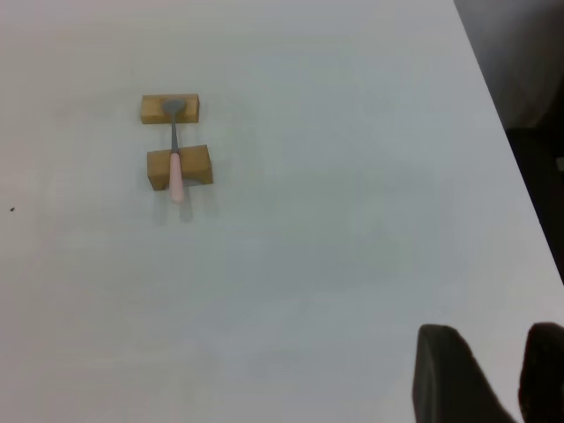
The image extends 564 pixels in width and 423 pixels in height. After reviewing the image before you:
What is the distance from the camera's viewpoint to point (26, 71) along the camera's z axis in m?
0.642

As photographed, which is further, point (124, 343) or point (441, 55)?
point (441, 55)

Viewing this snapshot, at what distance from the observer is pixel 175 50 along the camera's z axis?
66.8cm

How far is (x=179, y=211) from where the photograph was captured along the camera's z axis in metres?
0.548

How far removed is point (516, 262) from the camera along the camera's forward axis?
20.74 inches

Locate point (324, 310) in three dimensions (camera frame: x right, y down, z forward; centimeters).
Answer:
(4.4, 8.8, 49.7)

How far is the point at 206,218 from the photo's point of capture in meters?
0.545

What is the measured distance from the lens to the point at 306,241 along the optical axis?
1.752 ft

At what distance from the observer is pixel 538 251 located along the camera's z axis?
1.752ft

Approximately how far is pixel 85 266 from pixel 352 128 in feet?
1.055

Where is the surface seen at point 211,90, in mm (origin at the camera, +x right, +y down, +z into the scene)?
(-78, -149, 636)

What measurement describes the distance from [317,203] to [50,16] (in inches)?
17.06

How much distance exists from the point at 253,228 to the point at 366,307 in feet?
0.443

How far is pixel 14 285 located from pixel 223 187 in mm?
219

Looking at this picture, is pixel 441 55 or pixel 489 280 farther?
pixel 441 55

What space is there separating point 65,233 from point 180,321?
0.150 meters

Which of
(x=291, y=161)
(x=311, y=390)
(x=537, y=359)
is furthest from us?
(x=291, y=161)

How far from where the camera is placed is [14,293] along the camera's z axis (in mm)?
498

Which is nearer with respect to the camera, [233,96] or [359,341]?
[359,341]

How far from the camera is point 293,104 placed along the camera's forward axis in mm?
627

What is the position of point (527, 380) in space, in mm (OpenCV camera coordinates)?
(59, 39, 127)

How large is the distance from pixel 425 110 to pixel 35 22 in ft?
1.632

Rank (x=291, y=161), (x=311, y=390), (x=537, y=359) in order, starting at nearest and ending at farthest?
(x=537, y=359)
(x=311, y=390)
(x=291, y=161)
